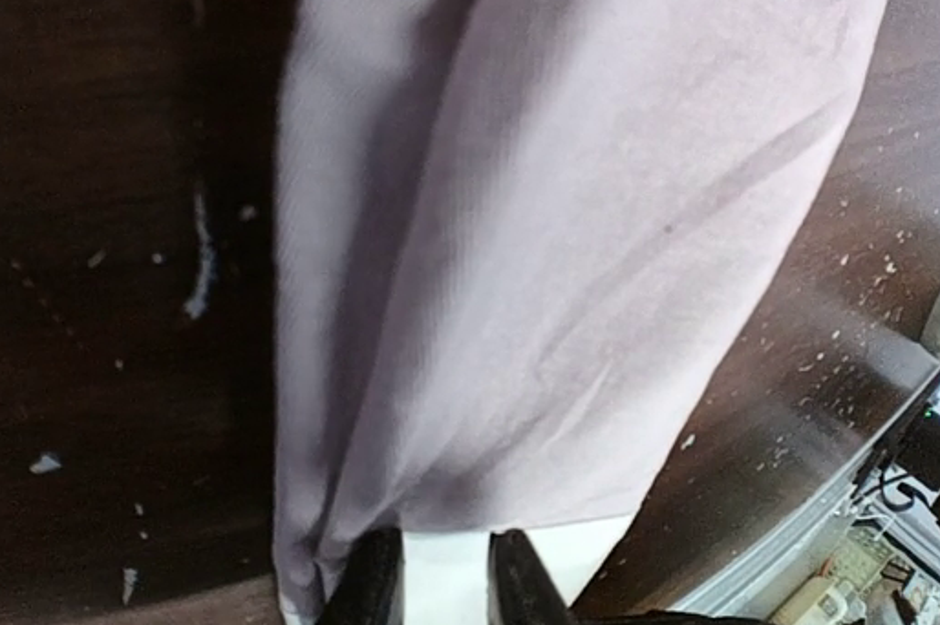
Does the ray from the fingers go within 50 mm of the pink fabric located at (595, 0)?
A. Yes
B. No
B.

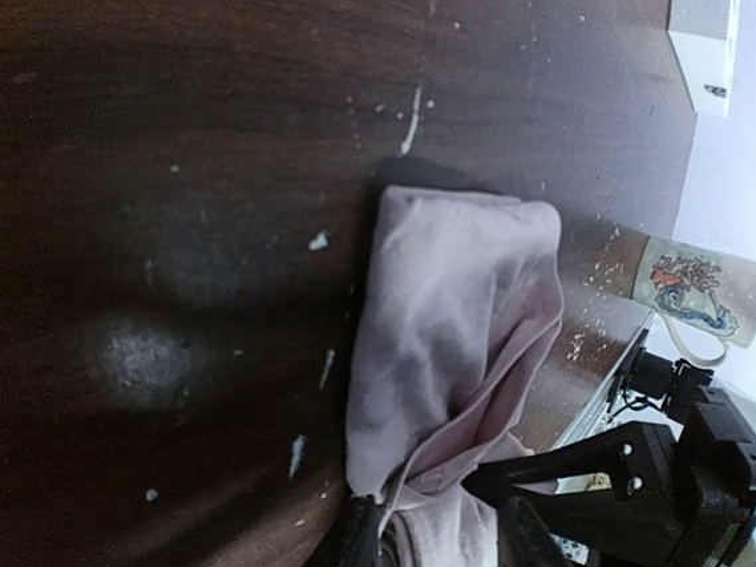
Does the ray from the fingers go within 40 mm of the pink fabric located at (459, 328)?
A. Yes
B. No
A.

